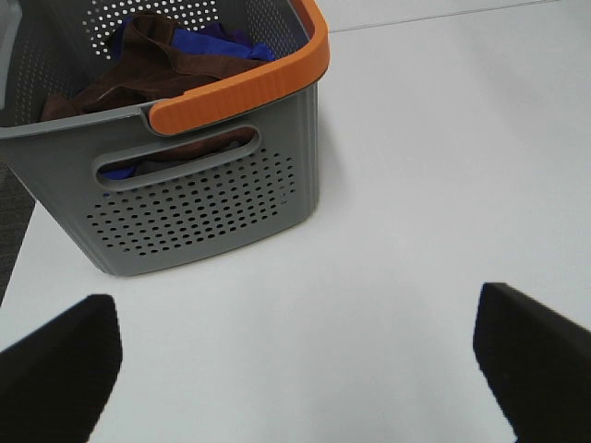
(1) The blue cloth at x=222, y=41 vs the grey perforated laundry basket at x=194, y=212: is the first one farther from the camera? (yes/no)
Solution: Yes.
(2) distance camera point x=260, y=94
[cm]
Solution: Approximately 30.9 cm.
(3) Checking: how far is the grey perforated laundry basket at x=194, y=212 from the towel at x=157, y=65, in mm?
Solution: Approximately 267 mm.
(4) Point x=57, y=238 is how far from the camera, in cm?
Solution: Approximately 47.7 cm.
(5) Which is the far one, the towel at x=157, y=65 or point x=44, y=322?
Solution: The towel at x=157, y=65.
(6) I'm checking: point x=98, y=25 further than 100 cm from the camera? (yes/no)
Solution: No.
